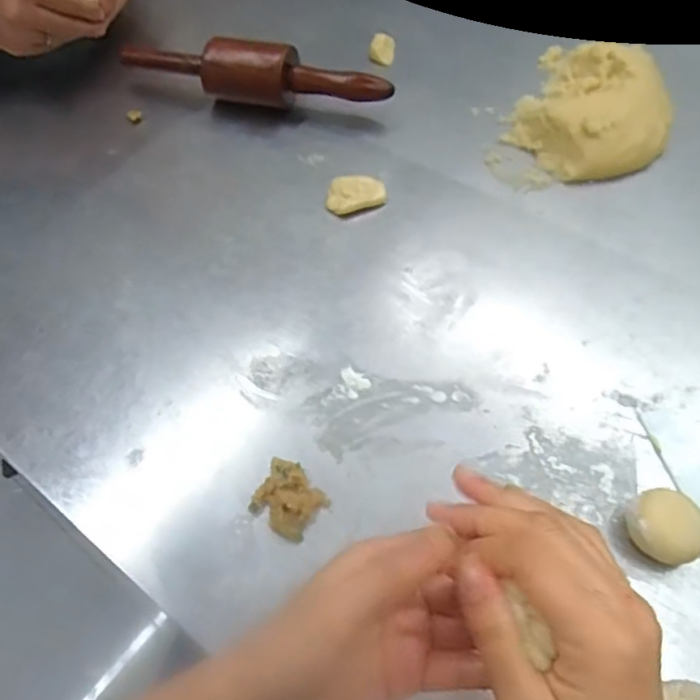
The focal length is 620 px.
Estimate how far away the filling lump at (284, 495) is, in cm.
42.0
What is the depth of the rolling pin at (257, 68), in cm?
64.7
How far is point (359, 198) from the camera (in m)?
0.562
